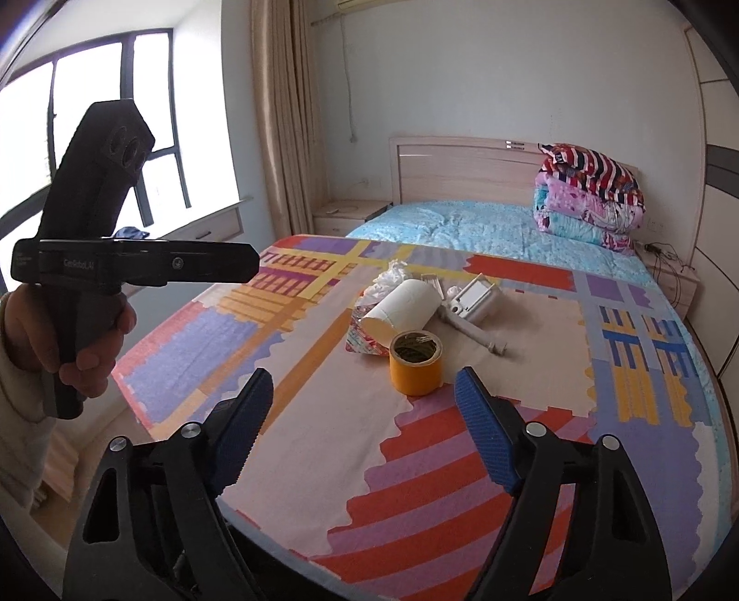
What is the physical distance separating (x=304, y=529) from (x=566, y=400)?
0.808 feet

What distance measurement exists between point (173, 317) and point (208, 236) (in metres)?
1.280

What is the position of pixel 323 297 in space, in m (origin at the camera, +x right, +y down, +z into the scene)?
(-0.065, -0.007, 0.402)

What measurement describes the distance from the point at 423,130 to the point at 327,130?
81.7 cm

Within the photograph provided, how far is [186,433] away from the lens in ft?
0.219

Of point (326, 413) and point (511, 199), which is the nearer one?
point (326, 413)

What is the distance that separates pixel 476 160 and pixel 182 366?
1941 millimetres

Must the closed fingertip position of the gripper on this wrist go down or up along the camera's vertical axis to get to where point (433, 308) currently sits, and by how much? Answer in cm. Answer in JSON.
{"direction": "up", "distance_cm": 3.0}

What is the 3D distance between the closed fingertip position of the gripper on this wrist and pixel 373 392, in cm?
13.4

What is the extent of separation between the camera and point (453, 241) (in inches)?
48.12

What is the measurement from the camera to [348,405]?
245 mm

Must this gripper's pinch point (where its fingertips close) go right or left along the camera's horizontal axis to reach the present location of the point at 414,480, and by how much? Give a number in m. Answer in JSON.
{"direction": "right", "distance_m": 0.032}

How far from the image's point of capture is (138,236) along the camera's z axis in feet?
3.946

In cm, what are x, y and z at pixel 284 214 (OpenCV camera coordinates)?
(-56.7, -59.0, 179.0)

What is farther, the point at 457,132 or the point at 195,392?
the point at 457,132

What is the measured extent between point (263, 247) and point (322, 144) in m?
0.981

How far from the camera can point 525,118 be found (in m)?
1.325

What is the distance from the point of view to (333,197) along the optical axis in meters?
2.322

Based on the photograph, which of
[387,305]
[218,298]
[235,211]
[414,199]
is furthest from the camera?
[414,199]

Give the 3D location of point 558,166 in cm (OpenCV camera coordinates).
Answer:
(95.8, -68.4, 107.8)

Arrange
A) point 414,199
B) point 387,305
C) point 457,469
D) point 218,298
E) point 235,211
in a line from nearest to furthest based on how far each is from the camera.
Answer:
1. point 457,469
2. point 387,305
3. point 218,298
4. point 235,211
5. point 414,199

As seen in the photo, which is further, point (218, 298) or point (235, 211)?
point (235, 211)

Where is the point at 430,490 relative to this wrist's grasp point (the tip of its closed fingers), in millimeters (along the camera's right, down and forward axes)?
(43, 99, 39)

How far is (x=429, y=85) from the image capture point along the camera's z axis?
150.0cm

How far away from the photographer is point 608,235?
1074mm

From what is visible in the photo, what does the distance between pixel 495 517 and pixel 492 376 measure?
138 mm

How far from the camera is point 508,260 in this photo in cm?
42.9
